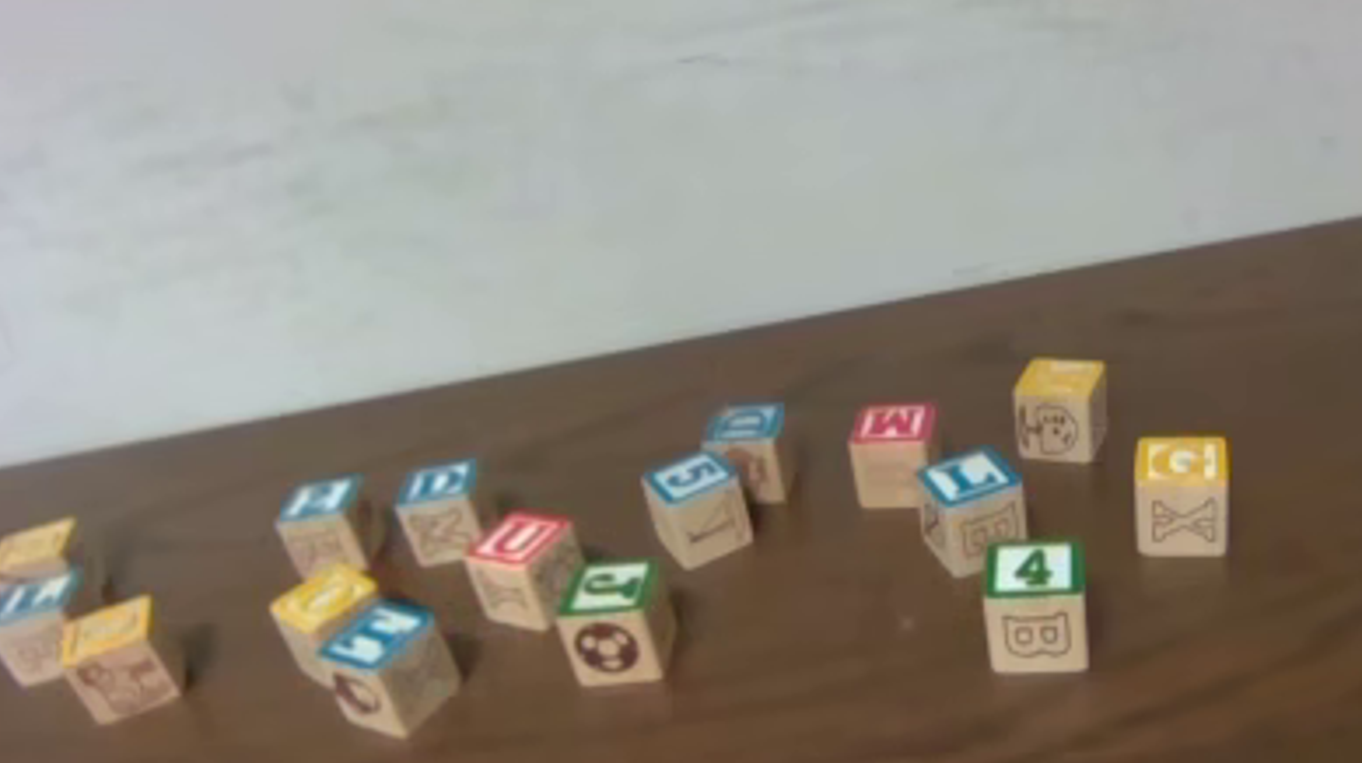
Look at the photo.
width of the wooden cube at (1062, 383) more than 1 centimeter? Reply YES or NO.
YES
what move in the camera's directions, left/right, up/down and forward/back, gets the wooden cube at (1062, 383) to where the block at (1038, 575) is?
2.8 centimeters to the left, 6.7 centimeters down, 10.1 centimeters back
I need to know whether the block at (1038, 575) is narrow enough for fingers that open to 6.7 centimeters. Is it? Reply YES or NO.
YES
